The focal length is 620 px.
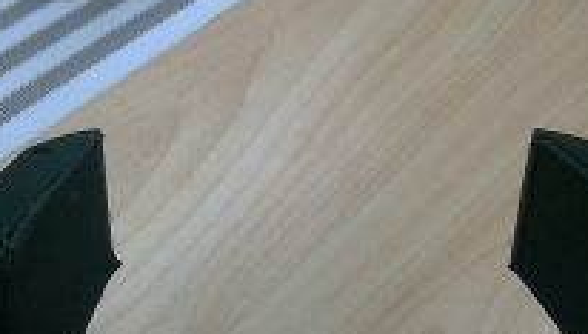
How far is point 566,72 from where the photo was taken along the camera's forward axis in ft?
0.89

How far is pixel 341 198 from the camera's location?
8.98 inches

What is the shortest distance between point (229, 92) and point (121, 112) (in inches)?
1.74

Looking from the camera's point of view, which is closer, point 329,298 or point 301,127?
point 329,298

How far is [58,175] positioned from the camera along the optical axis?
0.09 m

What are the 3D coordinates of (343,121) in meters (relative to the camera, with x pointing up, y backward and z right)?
(0.018, -0.249, 0.020)

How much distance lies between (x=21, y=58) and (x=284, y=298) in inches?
6.05

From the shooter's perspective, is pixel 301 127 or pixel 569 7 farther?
pixel 569 7

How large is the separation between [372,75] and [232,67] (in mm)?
59

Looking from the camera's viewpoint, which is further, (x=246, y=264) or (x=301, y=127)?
(x=301, y=127)

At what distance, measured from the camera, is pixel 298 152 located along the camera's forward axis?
0.784 ft

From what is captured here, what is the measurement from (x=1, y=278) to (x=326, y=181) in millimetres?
169

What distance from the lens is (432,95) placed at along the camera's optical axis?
25.9 centimetres

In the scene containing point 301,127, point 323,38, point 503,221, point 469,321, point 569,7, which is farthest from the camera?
point 569,7

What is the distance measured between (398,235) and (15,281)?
16.4cm

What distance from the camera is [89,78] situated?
256mm

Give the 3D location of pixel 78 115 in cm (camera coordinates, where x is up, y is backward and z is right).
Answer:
(2.0, -24.4, -8.5)

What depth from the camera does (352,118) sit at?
9.86 inches

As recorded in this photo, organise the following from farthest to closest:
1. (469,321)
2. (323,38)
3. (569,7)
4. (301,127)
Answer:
(569,7)
(323,38)
(301,127)
(469,321)

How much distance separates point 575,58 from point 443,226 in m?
0.11

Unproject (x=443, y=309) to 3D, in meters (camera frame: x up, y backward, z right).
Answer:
(-0.047, -0.205, 0.050)

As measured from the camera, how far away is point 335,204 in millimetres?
226

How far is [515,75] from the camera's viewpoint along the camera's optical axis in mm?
269
